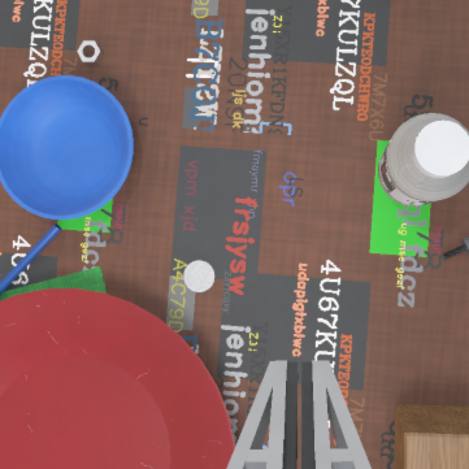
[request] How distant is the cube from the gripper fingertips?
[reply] 25.4 centimetres.
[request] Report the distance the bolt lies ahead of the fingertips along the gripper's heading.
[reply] 23.8 centimetres.
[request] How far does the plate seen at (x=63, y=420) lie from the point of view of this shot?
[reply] 39.8 centimetres.
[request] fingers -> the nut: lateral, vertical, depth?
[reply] Left 16.9 centimetres, then up 3.4 centimetres, then forward 32.5 centimetres.
